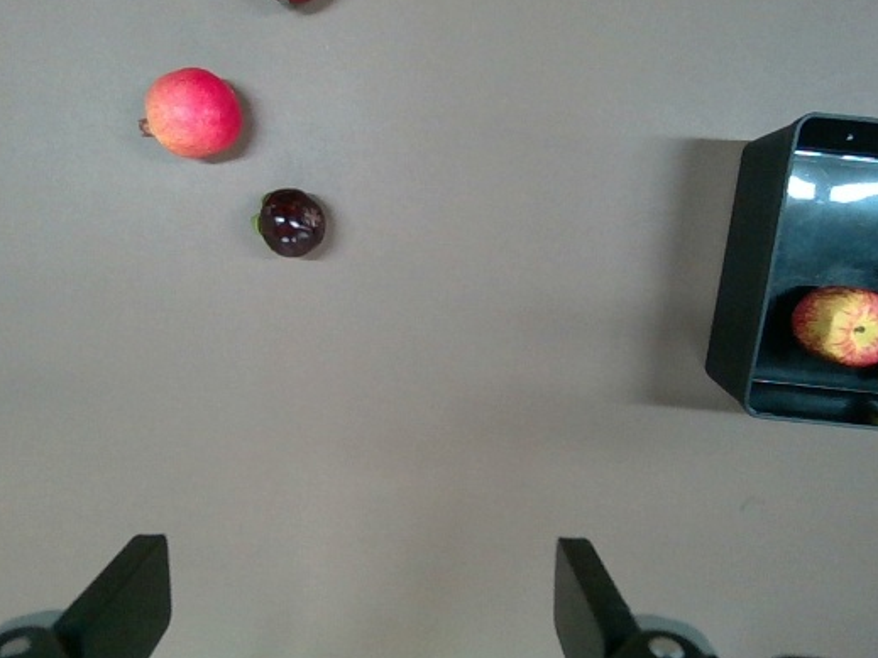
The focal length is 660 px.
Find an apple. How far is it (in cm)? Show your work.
Pixel: (843, 323)
Edge pixels: (845, 286), (845, 364)
Size in the image = 364 − 286 = 78 px
Physical size ≈ 6.7 cm
Distance from the camera = focal length × physical size ÷ size in the image = 660 × 6.7 ÷ 78 = 56.7 cm
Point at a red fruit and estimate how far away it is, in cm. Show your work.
Pixel: (192, 109)
Edge pixels: (150, 91), (237, 135)
Size in the image = √((237 − 150)² + (135 − 91)²) = 97 px
Physical size ≈ 7.8 cm
Distance from the camera = focal length × physical size ÷ size in the image = 660 × 7.8 ÷ 97 = 53.1 cm
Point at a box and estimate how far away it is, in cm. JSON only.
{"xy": [828, 213], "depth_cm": 59.9}
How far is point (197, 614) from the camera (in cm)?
69.1
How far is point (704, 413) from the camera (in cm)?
63.3
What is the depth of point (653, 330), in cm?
62.2
